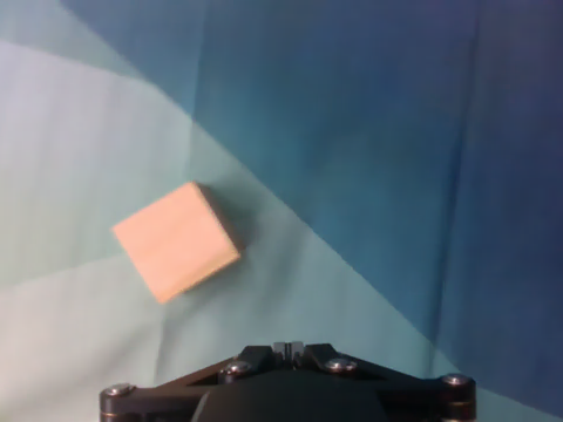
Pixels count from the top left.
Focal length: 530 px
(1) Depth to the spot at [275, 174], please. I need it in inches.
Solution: 15.5 inches
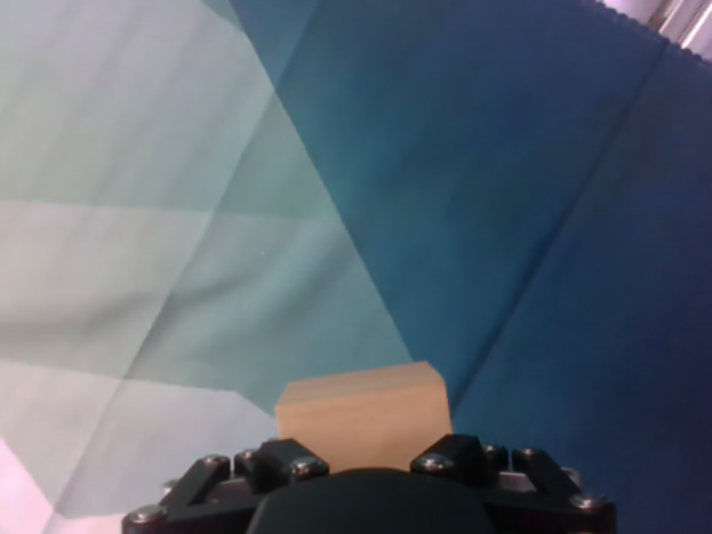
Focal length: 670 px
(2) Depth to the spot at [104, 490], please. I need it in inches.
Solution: 18.3 inches
